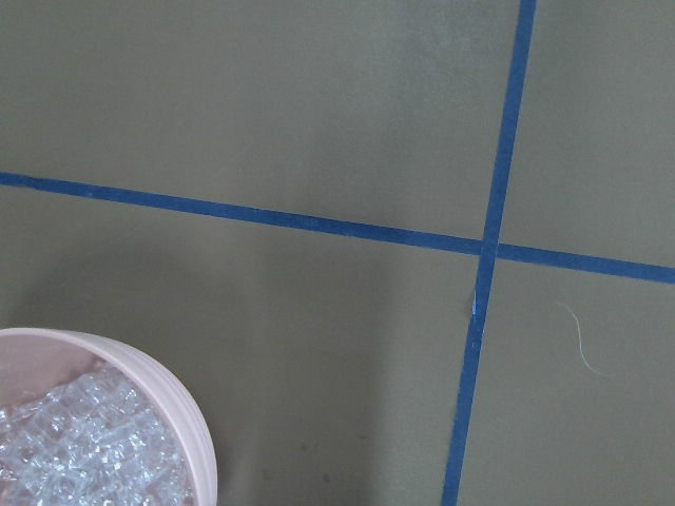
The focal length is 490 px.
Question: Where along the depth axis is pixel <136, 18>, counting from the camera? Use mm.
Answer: ~362 millimeters

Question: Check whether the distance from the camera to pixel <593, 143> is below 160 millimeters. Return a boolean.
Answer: false

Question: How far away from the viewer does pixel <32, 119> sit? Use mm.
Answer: ~372 millimeters

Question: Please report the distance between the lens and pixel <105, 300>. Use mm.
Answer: ~362 millimeters

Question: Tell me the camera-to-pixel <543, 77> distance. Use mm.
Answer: ~323 millimeters

